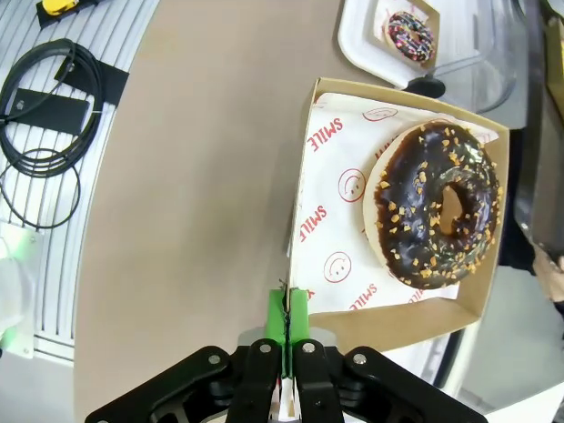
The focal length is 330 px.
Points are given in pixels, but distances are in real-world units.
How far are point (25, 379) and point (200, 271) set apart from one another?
470mm

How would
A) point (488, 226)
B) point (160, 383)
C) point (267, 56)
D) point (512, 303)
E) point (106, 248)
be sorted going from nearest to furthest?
point (160, 383) < point (488, 226) < point (106, 248) < point (267, 56) < point (512, 303)

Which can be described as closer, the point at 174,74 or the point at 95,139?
the point at 174,74

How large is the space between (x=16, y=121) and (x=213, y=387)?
1.889 feet

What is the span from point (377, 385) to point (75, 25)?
2.179 feet

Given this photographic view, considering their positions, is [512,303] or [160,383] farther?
[512,303]

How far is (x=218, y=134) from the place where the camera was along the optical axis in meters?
0.402

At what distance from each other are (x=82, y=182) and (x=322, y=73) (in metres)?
0.414

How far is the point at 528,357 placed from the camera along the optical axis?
222.4 cm

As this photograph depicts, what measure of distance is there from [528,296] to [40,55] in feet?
10.180

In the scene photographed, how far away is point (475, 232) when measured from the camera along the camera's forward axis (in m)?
0.162

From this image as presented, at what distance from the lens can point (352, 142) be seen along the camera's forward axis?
0.166 metres

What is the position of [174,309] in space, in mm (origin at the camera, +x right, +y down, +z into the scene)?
(-138, 125, 393)

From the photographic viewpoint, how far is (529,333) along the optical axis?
2169mm

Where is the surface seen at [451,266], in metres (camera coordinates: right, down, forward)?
(0.093, 0.030, 0.163)

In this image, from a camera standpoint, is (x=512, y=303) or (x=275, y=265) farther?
(x=512, y=303)

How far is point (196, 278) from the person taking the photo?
0.401 m

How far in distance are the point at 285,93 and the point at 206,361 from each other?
39.3 cm

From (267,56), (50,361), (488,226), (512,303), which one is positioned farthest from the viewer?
(512,303)

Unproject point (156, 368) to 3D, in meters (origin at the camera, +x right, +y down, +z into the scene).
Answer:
(-0.169, 0.212, 0.387)

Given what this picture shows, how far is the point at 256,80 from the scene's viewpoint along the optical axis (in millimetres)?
414

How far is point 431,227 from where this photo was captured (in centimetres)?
15.5

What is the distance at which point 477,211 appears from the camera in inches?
6.30
